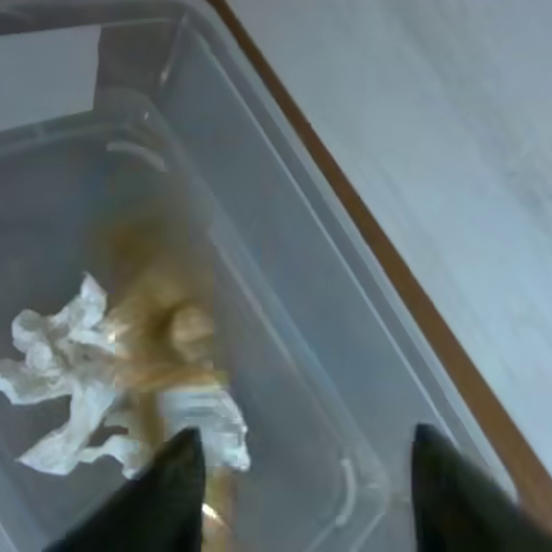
Q1. From the camera's perspective, should a hand pushing the gold-brown wrapper seen at x=166, y=319 sideways away from the gripper start on its left or right side?
A1. right

Q2. If the camera rolled a full turn around its lens axis, which side of the image would the crumpled white napkin seen at x=72, y=376 be on, right or left?
A2. left

Q3. Which vertical edge of the picture, right or left, is furthest from the gold-brown wrapper seen at x=166, y=319?
A3. right

